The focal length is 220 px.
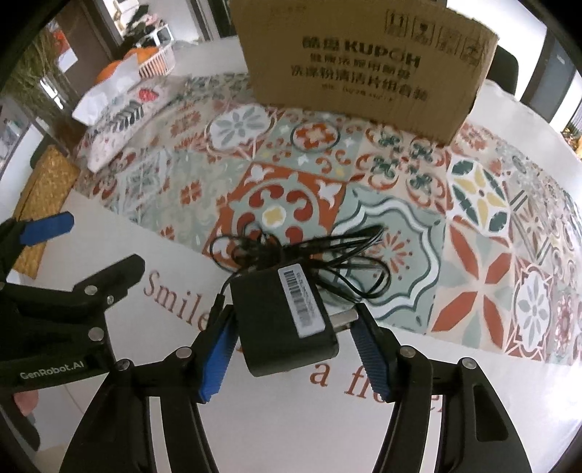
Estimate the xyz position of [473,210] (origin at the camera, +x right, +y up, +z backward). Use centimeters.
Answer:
(16.8, 3.8, -16.0)

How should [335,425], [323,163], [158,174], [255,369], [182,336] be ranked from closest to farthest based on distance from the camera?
[255,369], [335,425], [182,336], [323,163], [158,174]

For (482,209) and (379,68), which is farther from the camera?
(482,209)

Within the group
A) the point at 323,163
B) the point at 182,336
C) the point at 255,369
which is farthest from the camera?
the point at 323,163

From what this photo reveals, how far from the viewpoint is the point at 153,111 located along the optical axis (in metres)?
0.261

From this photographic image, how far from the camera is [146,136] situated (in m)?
0.256

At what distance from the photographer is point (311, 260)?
0.529 ft

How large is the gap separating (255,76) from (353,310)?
248 millimetres

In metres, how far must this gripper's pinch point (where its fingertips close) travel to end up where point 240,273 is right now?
0.058

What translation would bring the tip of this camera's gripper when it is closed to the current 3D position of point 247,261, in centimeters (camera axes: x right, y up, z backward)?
(-3.7, 2.8, -3.8)

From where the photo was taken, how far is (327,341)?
3.68 inches

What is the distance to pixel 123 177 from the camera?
0.231 meters

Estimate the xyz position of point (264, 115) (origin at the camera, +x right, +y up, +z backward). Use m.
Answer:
(-0.034, 0.158, -0.226)

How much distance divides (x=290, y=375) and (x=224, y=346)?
0.068m

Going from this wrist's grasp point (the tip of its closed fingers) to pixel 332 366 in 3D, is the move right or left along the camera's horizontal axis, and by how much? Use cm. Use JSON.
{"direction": "right", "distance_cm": 2.5}

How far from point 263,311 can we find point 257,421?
0.100m

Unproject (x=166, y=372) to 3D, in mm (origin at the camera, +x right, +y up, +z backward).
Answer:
(-47, -44, -63)

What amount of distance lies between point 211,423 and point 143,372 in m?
0.112

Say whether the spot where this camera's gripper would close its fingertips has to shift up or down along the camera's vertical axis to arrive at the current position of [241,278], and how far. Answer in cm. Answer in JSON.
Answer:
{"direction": "up", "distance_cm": 2.2}

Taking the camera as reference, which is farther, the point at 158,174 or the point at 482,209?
the point at 158,174

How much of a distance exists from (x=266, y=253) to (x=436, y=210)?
14.8cm

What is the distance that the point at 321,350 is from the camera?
93 millimetres

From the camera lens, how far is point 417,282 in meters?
0.147

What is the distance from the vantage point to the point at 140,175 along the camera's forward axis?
0.224 meters

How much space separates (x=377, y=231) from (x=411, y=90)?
0.141m

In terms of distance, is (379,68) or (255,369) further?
(379,68)

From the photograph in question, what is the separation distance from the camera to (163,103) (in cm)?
26.9
